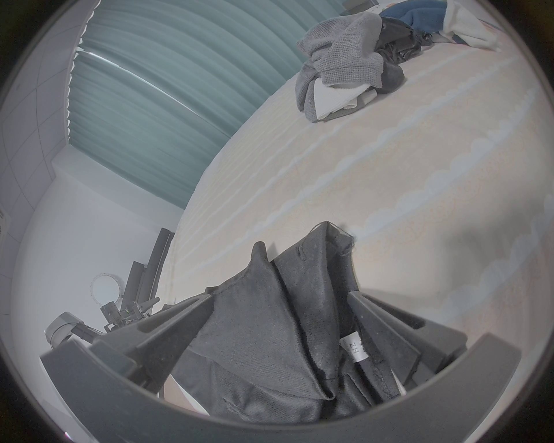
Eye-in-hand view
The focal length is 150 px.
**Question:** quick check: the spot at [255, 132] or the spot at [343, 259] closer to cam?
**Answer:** the spot at [343, 259]

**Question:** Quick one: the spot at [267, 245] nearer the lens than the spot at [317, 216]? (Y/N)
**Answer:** N

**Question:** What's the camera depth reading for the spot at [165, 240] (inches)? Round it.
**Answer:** 76 inches

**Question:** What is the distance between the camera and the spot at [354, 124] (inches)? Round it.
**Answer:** 6 inches

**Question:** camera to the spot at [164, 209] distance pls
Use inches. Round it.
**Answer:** 81 inches

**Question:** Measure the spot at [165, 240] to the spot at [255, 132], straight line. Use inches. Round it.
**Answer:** 88 inches

